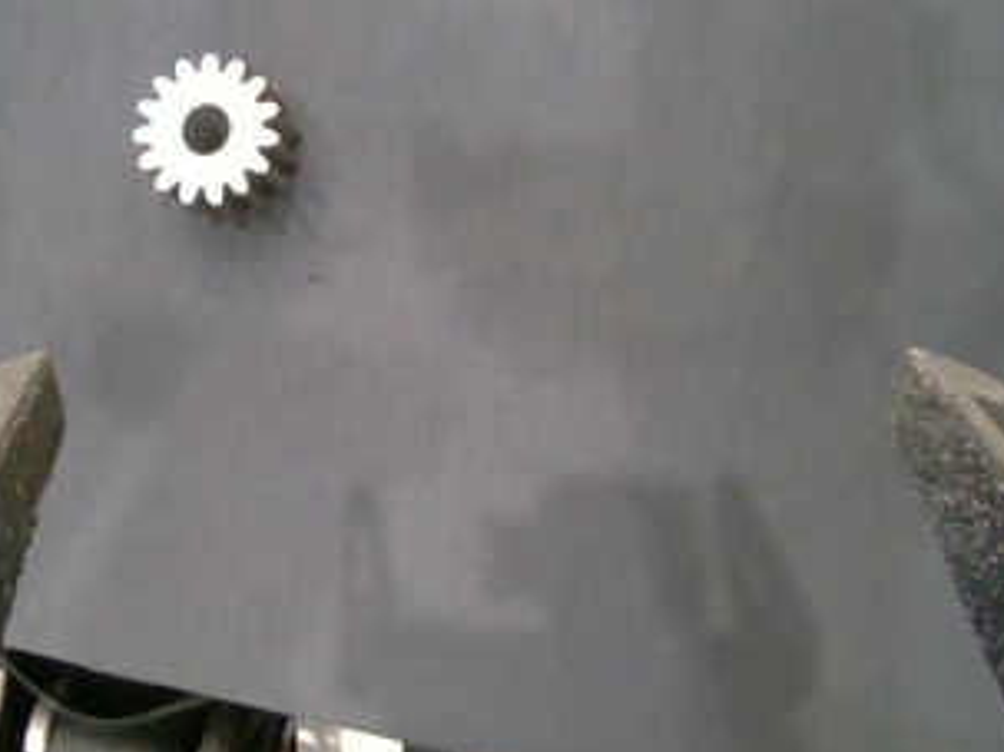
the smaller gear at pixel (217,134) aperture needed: 4.4 cm.
